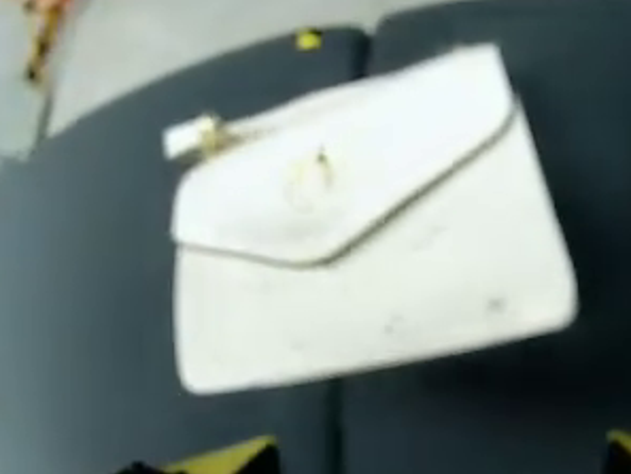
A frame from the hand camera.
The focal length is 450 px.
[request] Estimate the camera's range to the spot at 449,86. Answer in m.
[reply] Maybe 0.179 meters.
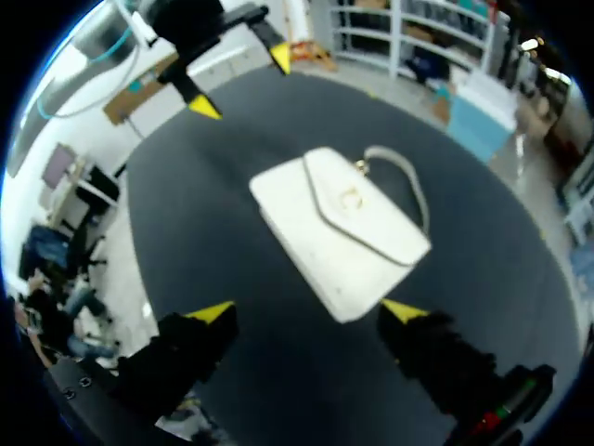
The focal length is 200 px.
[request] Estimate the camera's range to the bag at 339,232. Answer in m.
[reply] Maybe 0.201 meters.
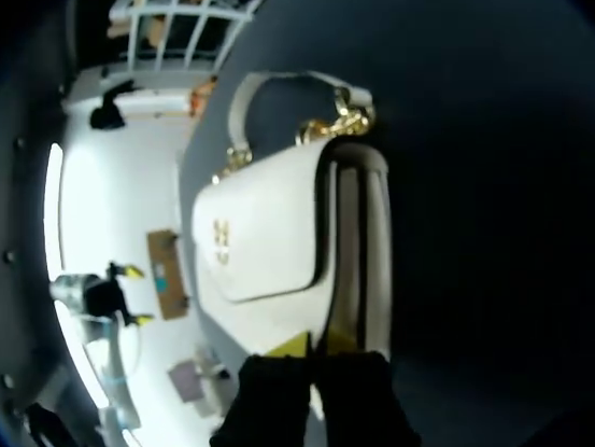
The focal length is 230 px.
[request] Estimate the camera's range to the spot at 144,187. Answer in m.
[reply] Maybe 2.151 meters.
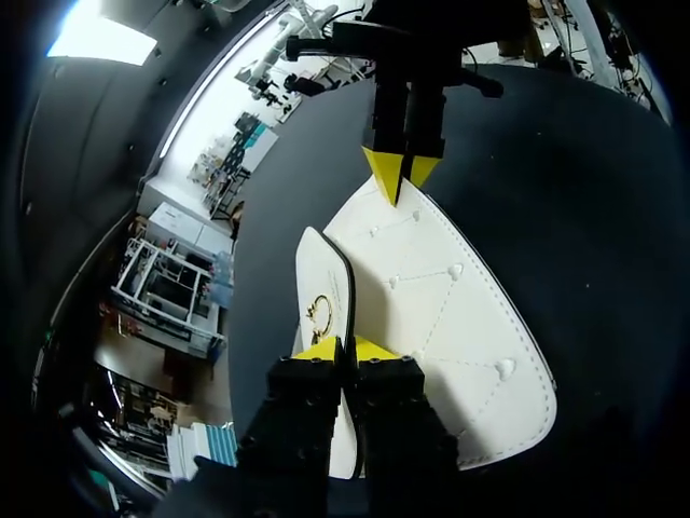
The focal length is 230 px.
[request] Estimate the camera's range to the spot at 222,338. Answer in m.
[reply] Maybe 2.950 meters.
